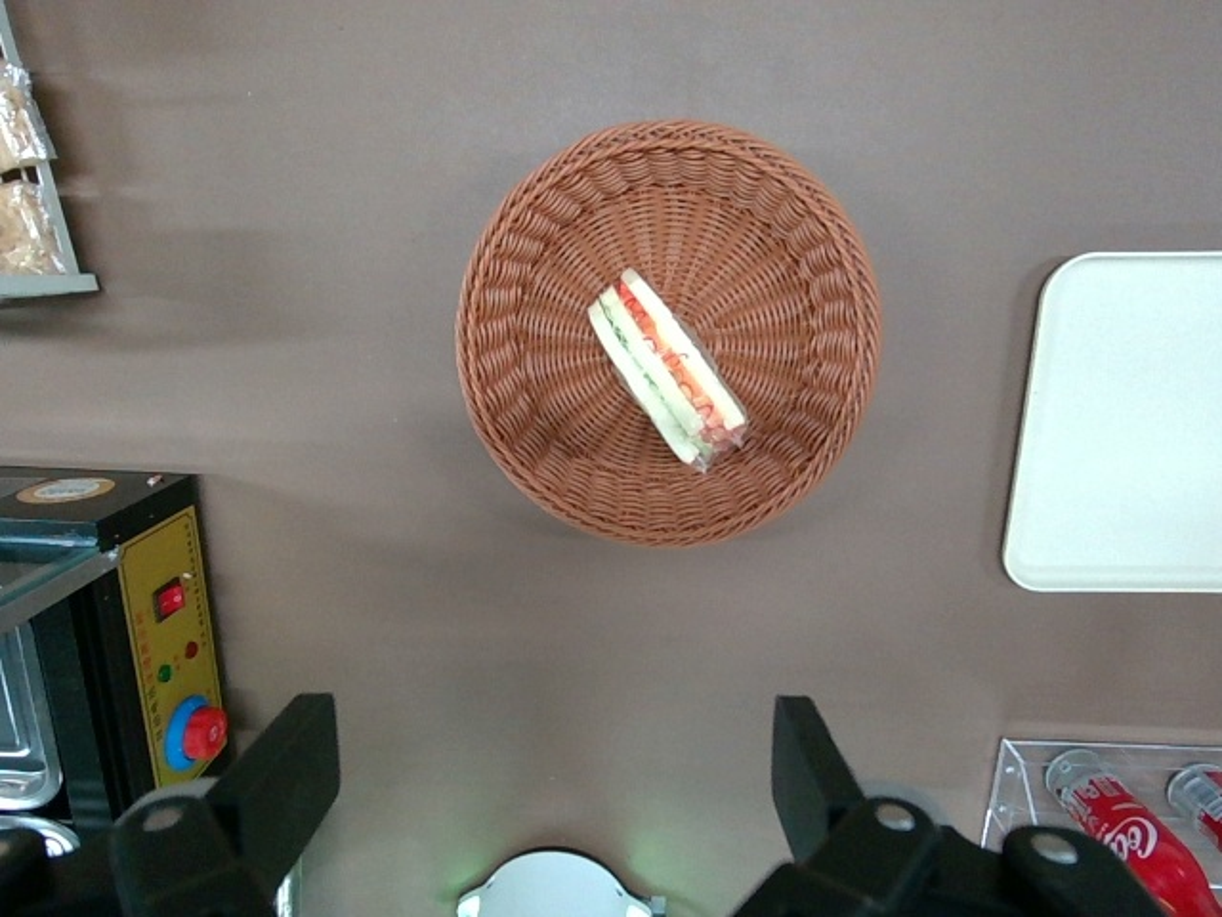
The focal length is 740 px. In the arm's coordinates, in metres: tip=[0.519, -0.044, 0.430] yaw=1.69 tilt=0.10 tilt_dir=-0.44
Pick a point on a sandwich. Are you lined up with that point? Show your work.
Sandwich: pixel (667, 369)
Going straight down, the gripper lands at: (626, 400)
Error right in the picture ≈ 0.029 m
Error up in the picture ≈ 0.033 m
Picture right, in the arm's axes = (cos(yaw), sin(yaw)) = (cos(1.69), sin(1.69)) = (-0.119, 0.993)
Picture up, in the arm's axes = (-sin(yaw), cos(yaw)) = (-0.993, -0.119)
Move = error right · picture right + error up · picture up = 0.029 · (-0.119, 0.993) + 0.033 · (-0.993, -0.119) = (-0.036, 0.025) m
Goal = tip + move = (0.519, -0.044) + (-0.036, 0.025) = (0.483, -0.019) m
Length of the move = √((-0.036)² + 0.025²) = 0.044 m
Lined up (within 0.02 m)? 0.044 ≥ 0.02, so no
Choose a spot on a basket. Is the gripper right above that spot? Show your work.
Basket: pixel (506, 325)
Going straight down, the gripper lands at: (626, 400)
Error right in the picture ≈ -0.087 m
Error up in the picture ≈ 0.057 m
Picture right, in the arm's axes = (cos(yaw), sin(yaw)) = (cos(1.69), sin(1.69)) = (-0.119, 0.993)
Picture up, in the arm's axes = (-sin(yaw), cos(yaw)) = (-0.993, -0.119)
Move = error right · picture right + error up · picture up = -0.087 · (-0.119, 0.993) + 0.057 · (-0.993, -0.119) = (-0.046, -0.093) m
Goal = tip + move = (0.519, -0.044) + (-0.046, -0.093) = (0.473, -0.137) m
Length of the move = √((-0.046)² + (-0.093)²) = 0.104 m
Lined up (within 0.02 m)? 0.104 ≥ 0.02, so no
